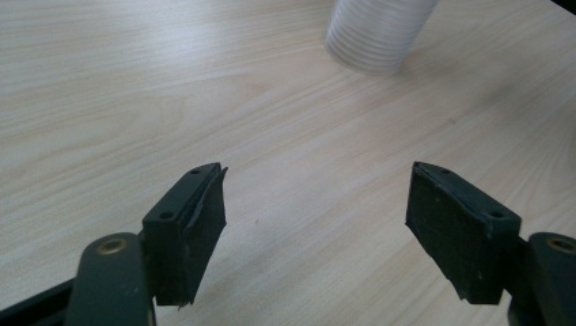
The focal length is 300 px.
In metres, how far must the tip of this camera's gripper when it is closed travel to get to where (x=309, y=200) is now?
0.053

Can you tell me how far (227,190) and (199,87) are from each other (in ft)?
0.257

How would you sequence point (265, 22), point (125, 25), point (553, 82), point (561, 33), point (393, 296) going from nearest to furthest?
point (393, 296)
point (125, 25)
point (265, 22)
point (553, 82)
point (561, 33)

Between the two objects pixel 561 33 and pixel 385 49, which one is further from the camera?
pixel 561 33

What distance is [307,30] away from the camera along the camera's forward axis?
0.257 m

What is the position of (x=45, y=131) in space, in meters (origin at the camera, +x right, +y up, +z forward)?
(-0.128, 0.017, 0.155)

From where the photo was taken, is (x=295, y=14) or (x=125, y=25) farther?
(x=295, y=14)

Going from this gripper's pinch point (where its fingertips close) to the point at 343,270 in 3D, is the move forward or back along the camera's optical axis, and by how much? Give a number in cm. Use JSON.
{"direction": "forward", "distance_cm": 3.3}

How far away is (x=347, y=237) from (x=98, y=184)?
0.129m

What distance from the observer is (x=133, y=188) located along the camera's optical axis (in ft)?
0.485

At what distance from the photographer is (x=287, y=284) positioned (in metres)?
0.138

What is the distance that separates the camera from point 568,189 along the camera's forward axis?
0.710 ft

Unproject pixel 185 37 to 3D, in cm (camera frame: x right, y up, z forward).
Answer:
(-7.6, 9.4, 21.8)

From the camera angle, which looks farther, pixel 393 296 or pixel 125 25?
pixel 125 25

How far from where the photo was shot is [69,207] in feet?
0.449

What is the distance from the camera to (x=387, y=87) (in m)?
0.237

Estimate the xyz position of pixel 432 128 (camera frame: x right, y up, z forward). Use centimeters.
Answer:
(10.9, 2.6, 22.1)

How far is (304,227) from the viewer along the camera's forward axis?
15.5cm

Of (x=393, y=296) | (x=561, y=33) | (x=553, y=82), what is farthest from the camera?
(x=561, y=33)

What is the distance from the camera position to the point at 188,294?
7.1 centimetres

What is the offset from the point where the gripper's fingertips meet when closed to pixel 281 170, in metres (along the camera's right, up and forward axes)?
(-0.013, 0.003, 0.059)

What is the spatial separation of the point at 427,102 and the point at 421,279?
0.145m

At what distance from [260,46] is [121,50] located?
3.83 inches

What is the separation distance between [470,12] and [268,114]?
32.4 centimetres

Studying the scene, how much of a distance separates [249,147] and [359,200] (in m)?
0.072

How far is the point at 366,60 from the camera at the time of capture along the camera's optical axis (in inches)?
9.15

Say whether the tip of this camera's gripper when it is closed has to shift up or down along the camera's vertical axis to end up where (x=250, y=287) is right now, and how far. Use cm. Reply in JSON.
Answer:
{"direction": "down", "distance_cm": 4.9}
